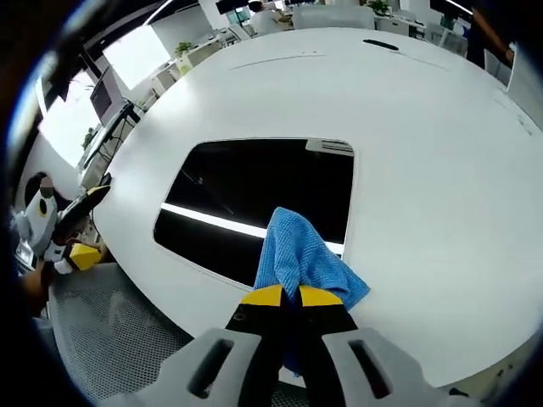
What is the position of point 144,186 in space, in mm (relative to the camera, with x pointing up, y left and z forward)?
(36, 254, 257)

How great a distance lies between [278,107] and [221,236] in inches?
7.89

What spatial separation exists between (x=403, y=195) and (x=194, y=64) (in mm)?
3873

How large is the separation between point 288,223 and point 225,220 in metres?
0.078

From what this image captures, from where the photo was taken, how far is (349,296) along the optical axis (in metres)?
0.106

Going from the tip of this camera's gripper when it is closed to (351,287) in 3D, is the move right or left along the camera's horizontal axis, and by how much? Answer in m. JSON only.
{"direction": "right", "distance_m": 0.037}

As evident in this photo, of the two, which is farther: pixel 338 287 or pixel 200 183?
pixel 200 183

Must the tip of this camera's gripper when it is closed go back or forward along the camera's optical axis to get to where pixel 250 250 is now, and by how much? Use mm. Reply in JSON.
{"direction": "forward", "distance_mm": 23}

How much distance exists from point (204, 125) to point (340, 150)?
243mm

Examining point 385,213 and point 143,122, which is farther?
point 143,122

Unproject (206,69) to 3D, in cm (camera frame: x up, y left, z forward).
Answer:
(58.6, 32.3, 54.7)

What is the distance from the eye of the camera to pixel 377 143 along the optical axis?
169 millimetres

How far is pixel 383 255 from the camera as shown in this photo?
12.3cm

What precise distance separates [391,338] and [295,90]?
348mm

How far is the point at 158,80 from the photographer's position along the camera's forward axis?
253.6 centimetres

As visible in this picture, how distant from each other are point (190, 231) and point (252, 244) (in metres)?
0.079

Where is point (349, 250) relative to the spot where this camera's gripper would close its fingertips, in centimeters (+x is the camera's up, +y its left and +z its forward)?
(2.0, -4.2, 0.4)

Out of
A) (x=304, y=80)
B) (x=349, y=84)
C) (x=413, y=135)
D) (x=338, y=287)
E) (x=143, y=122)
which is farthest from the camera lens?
(x=143, y=122)

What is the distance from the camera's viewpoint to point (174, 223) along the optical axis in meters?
0.189

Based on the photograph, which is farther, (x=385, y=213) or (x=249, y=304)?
(x=385, y=213)

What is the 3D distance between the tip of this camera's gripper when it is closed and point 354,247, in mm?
52

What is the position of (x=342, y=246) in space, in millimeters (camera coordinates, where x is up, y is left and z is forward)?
(-31, -47, 131)

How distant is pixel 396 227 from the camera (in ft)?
0.423

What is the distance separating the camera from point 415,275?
10.8 centimetres

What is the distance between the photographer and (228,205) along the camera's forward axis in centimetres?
17.7

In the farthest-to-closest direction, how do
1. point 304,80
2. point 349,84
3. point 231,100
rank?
point 231,100 → point 304,80 → point 349,84

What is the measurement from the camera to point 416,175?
14.2 centimetres
